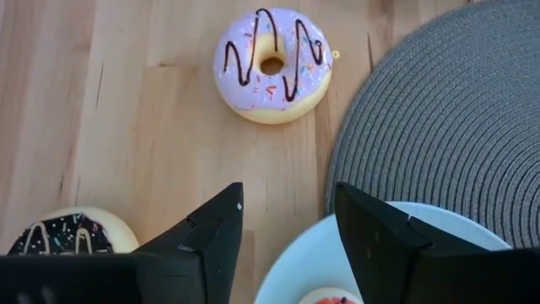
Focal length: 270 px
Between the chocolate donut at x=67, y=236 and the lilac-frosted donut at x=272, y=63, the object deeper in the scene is the lilac-frosted donut.
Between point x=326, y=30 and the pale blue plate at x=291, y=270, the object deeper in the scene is point x=326, y=30.
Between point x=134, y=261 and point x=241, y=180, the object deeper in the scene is point x=241, y=180.
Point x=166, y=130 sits 208 millimetres from the camera.
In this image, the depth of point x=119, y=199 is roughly 200 millimetres.
